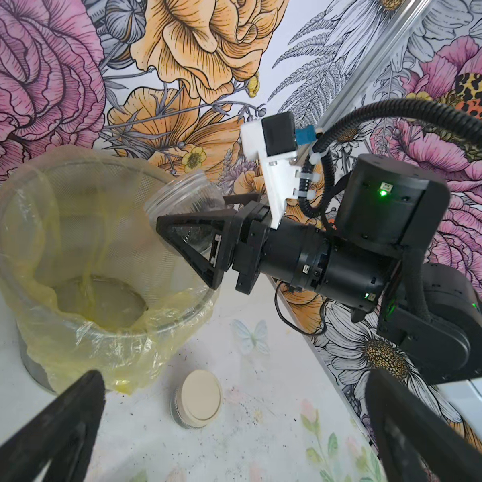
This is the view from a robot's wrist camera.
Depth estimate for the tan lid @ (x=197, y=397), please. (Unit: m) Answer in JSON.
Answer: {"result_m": 0.452}
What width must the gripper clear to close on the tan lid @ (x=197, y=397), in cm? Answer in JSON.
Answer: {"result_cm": 7.5}
